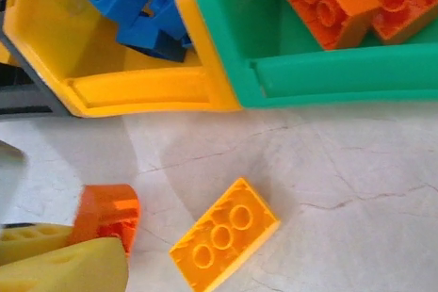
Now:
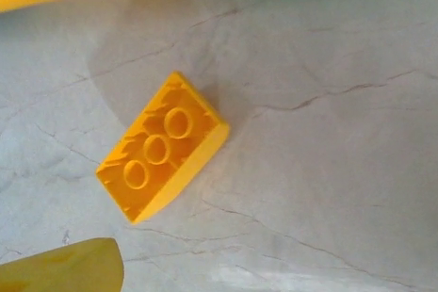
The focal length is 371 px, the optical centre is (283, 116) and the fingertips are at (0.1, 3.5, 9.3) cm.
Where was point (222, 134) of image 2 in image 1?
[275, 227]
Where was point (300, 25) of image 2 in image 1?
[338, 144]
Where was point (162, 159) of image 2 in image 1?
[226, 245]
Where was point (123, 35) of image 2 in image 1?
[192, 136]
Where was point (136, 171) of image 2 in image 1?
[203, 253]
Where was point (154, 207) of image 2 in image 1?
[215, 284]
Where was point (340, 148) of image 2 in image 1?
[368, 243]
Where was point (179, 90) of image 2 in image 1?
[243, 191]
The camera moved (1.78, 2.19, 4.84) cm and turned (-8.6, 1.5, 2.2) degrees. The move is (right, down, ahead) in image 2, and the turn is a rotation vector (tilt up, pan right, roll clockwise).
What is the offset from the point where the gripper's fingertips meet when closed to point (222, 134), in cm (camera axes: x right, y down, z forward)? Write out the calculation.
In image 1: (275, 227)
Lens distortion: small
Without the rotation = (275, 227) rotated by (8.6, -1.5, -2.2) degrees = (269, 169)
Disparity in x = 269 - 222 = 47 px
Pixels from centre = 269 - 283 = -14 px
Depth = (focal length * move right - pixels from centre * move ahead) / disparity = (371 * 1.78 - (-14) * 4.84) / 47 = (660.38 - (-67.76)) / 47 = 728.14 / 47 = 15.5 cm
Right of the camera = (x - centre x) * depth / focal length = (222 - 283) * 15.5 / 371 = -2.5 cm
Down from the camera = (y - centre y) * depth / focal length = (134 - 116) * 15.5 / 371 = 0.8 cm
Offset = (right, down, depth) - fingertips = (-2.5, 0.8, 15.5) - (0.1, 3.5, 9.3) = (-2.6, -2.7, 6.2) cm
Would the fingertips close on that exact spot? no
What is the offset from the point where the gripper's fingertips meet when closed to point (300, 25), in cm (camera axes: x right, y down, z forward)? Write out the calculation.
In image 1: (338, 144)
Lens distortion: small
Without the rotation = (338, 144) rotated by (8.6, -1.5, -2.2) degrees = (328, 86)
Disparity in y = 86 - 25 = 61 px
Pixels from centre = 86 - 116 = -30 px
Depth = (focal length * move down - pixels from centre * move ahead) / disparity = (371 * 2.19 - (-30) * 4.84) / 61 = (812.49 - (-145.2)) / 61 = 957.69 / 61 = 15.7 cm
Right of the camera = (x - centre x) * depth / focal length = (300 - 283) * 15.7 / 371 = 0.7 cm
Down from the camera = (y - centre y) * depth / focal length = (25 - 116) * 15.7 / 371 = -3.9 cm
Offset = (right, down, depth) - fingertips = (0.7, -3.9, 15.7) - (0.1, 3.5, 9.3) = (0.6, -7.4, 6.4) cm
Would the fingertips close on that exact spot? no
